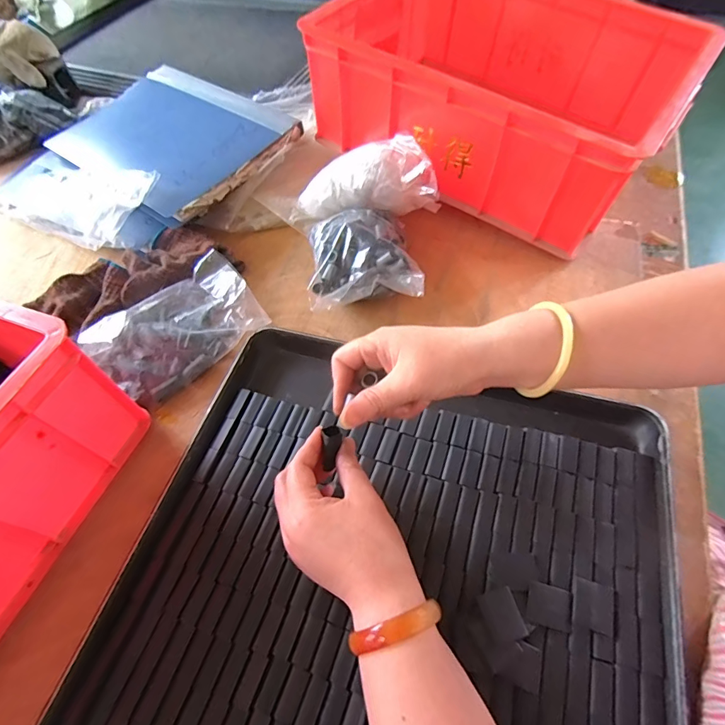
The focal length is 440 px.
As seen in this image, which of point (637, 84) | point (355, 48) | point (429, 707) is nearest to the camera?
point (429, 707)

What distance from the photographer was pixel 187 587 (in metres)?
0.340

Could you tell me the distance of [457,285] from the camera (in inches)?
20.06

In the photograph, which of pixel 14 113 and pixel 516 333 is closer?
pixel 516 333

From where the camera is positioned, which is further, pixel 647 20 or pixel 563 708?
pixel 647 20

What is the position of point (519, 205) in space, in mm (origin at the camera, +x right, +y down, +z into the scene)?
(178, -178, 499)

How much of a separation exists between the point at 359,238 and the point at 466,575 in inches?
13.40

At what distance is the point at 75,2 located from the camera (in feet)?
6.764

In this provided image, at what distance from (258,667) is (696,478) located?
392 mm

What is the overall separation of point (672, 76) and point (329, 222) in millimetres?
484

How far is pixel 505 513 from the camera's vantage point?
35.2cm

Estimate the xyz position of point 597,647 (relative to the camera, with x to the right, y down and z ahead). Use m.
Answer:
(0.161, 0.195, 0.300)

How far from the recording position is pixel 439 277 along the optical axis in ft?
1.696

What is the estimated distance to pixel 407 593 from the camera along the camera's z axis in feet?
0.907

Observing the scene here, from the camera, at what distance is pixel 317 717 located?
0.292 metres

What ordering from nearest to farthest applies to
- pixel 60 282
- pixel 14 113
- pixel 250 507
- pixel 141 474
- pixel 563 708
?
pixel 563 708 → pixel 250 507 → pixel 141 474 → pixel 60 282 → pixel 14 113

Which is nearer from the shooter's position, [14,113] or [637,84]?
[637,84]

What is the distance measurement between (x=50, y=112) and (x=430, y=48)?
2.016 ft

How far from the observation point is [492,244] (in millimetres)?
530

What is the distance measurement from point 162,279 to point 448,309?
12.91 inches

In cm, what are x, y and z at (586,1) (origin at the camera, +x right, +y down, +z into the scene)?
(27.9, -44.9, 54.7)

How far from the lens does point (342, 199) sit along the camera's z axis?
1.692 ft

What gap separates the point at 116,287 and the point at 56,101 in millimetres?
467
